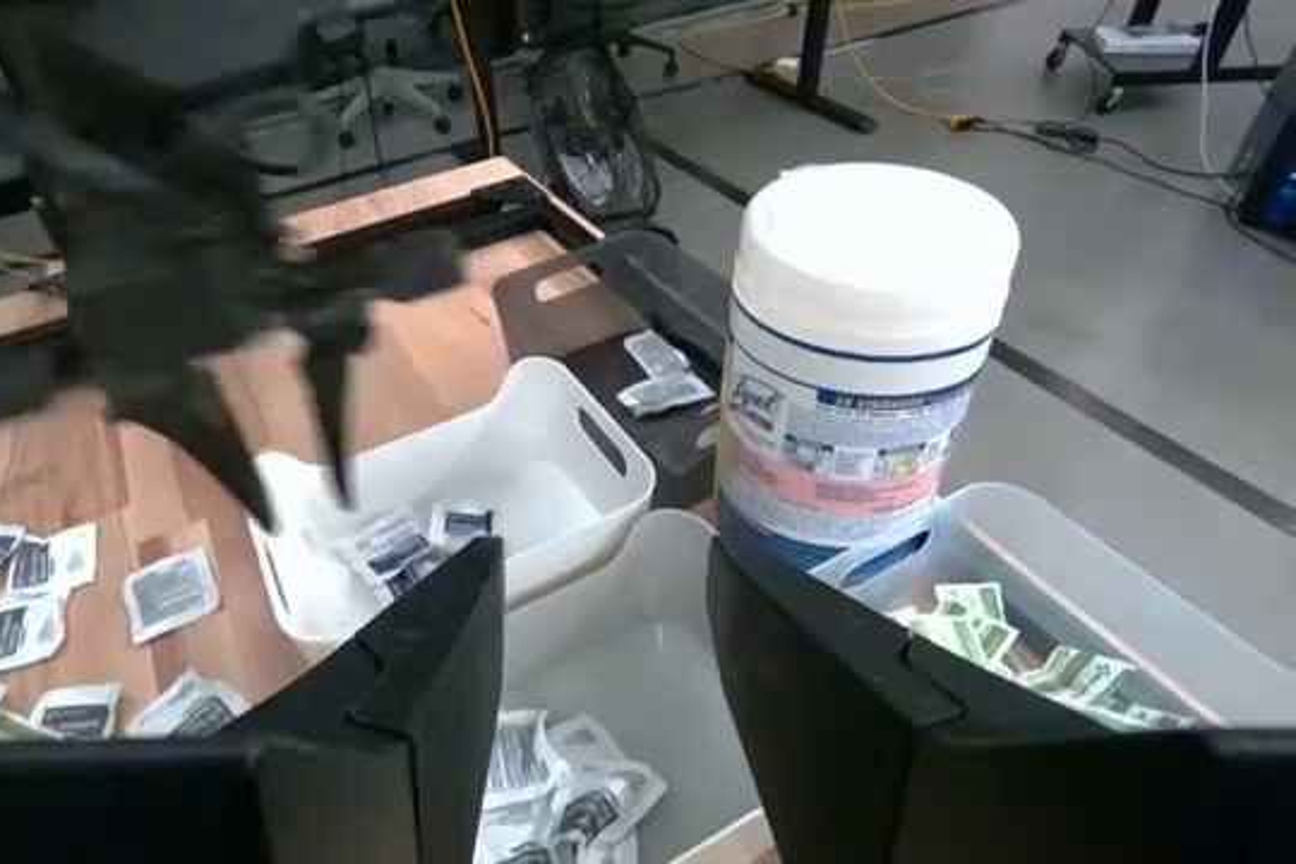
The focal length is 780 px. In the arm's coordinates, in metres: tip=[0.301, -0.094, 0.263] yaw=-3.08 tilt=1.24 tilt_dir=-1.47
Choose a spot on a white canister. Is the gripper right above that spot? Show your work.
White canister: pixel (877, 250)
Where the gripper would land: below the image
Offset right in the image ≈ 0.107 m
Offset up in the image ≈ 0.190 m
Image right, in the arm's axes = (cos(yaw), sin(yaw)) = (cos(-3.08), sin(-3.08)) = (-0.998, -0.062)
Image up, in the arm's axes = (-sin(yaw), cos(yaw)) = (0.062, -0.998)
Move = offset right * image right + offset up * image up = 0.107 * (-0.998, -0.062) + 0.190 * (0.062, -0.998) = (-0.095, -0.196) m
New position = tip + move = (0.301, -0.094) + (-0.095, -0.196) = (0.206, -0.290) m
Length of the move = sqrt((-0.095)^2 + (-0.196)^2) = 0.218 m
Lined up (within 0.02 m)? 0.218 >= 0.02, so no
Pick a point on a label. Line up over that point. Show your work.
Label: pixel (834, 454)
Where the gripper would land: below the image
Offset right in the image ≈ 0.096 m
Offset up in the image ≈ 0.171 m
Image right, in the arm's axes = (cos(yaw), sin(yaw)) = (cos(-3.08), sin(-3.08)) = (-0.998, -0.062)
Image up, in the arm's axes = (-sin(yaw), cos(yaw)) = (0.062, -0.998)
Move = offset right * image right + offset up * image up = 0.096 * (-0.998, -0.062) + 0.171 * (0.062, -0.998) = (-0.085, -0.177) m
New position = tip + move = (0.301, -0.094) + (-0.085, -0.177) = (0.216, -0.271) m
Length of the move = sqrt((-0.085)^2 + (-0.177)^2) = 0.196 m
Lined up already (within 0.02 m)? 0.196 >= 0.02, so no
